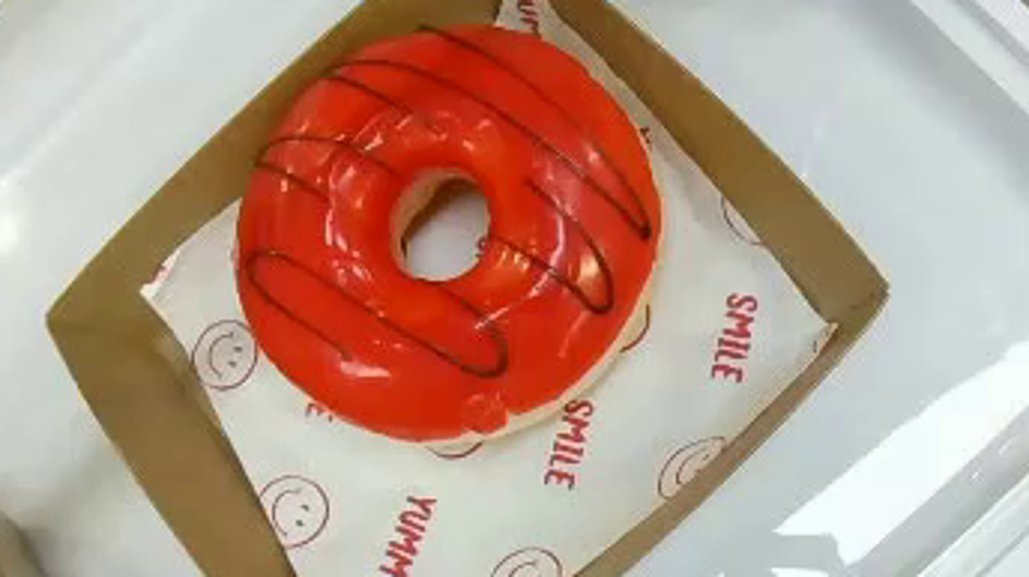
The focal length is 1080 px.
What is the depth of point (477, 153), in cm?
22.0
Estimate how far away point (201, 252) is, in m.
0.257
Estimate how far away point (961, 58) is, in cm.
22.5
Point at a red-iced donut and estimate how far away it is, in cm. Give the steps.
Location: (414, 357)
Edge pixels: (298, 384), (597, 86)
Apparent span = sqrt((597 - 298)^2 + (384 - 86)^2) = 422 px
Real span ≈ 8.9 cm
Depth = focal length * real span / apparent span = 1080 * 8.9 / 422 = 22.8 cm
